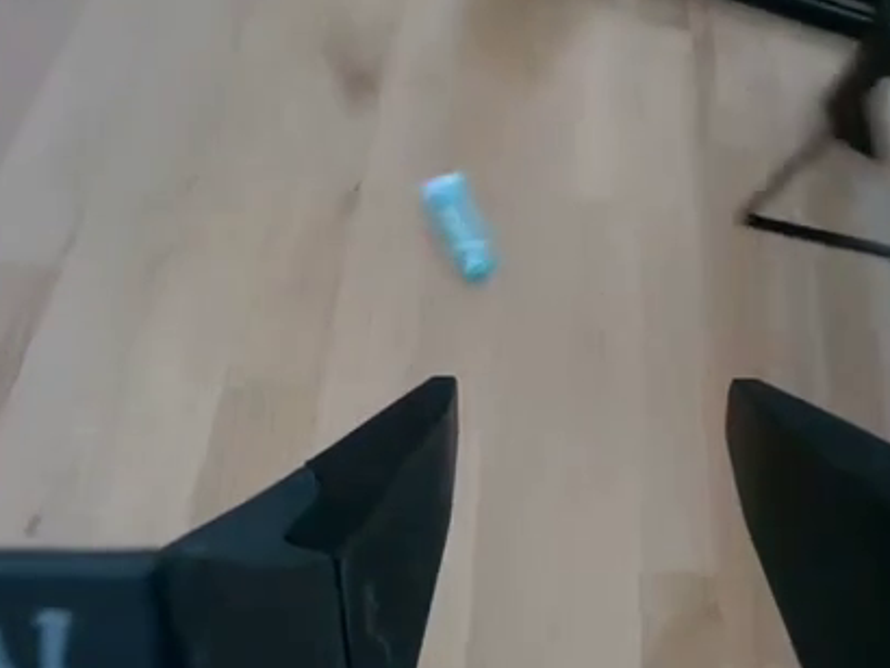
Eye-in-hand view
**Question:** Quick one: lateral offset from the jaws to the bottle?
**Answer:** 2.0 in left

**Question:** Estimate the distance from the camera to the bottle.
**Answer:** 17.3 in

